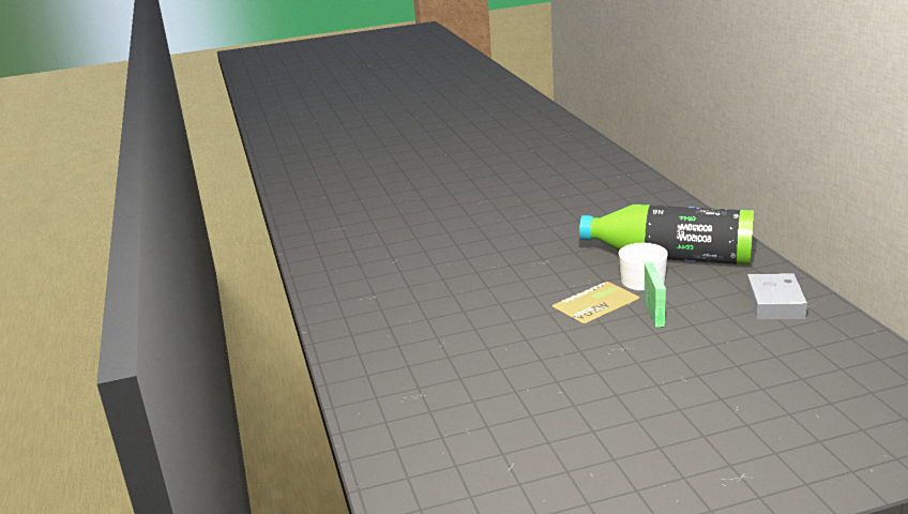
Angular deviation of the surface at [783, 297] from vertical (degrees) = 90
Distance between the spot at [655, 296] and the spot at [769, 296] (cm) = 13
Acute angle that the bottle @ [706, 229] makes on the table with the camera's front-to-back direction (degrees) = 70
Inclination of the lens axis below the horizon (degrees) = 26
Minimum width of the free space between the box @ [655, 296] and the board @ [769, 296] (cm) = 10
